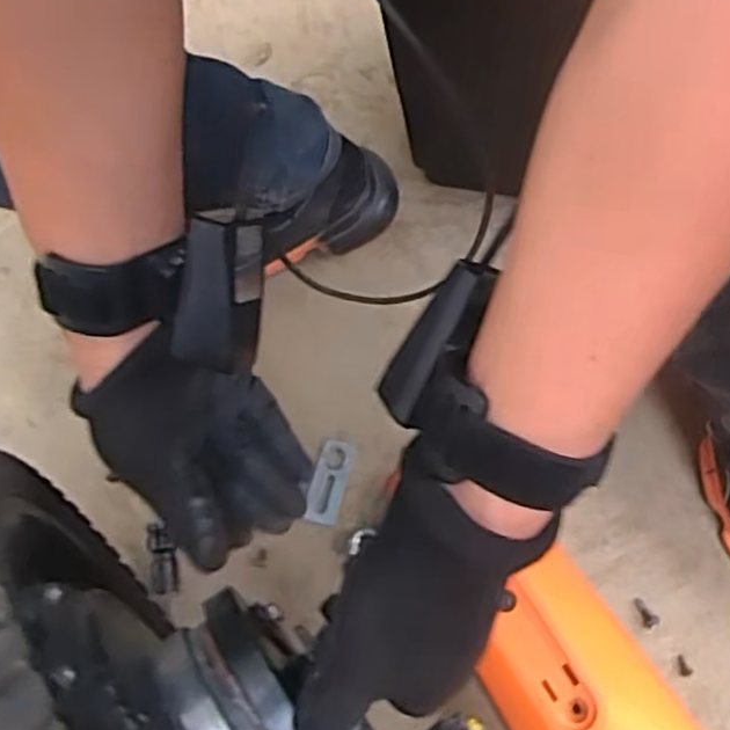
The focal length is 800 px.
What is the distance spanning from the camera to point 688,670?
559mm

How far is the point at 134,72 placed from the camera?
0.313 metres

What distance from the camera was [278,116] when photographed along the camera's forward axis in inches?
21.21

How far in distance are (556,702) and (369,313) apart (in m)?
0.320

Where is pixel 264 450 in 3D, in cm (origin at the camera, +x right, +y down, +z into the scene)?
(-5.5, 4.8, 48.9)

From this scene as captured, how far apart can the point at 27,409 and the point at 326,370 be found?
0.781ft

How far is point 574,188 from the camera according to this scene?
21.9 centimetres

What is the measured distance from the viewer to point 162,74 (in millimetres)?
323

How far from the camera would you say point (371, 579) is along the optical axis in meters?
0.285

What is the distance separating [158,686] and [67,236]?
0.195m

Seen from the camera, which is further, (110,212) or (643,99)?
(110,212)

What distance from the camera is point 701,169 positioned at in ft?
0.635

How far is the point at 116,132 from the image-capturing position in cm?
32.3

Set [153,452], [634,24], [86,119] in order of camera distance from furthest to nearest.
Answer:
1. [153,452]
2. [86,119]
3. [634,24]

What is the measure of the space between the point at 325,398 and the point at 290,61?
32.6 cm

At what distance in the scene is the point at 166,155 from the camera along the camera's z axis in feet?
1.141

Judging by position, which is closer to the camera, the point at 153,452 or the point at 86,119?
the point at 86,119

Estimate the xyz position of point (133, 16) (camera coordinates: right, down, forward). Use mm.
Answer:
(-83, -128, 299)

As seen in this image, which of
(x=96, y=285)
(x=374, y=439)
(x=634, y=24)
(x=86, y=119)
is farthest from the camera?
(x=374, y=439)

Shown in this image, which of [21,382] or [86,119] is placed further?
[21,382]

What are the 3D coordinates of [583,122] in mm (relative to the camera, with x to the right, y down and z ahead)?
(62, -69, 214)

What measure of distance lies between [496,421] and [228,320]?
151 mm
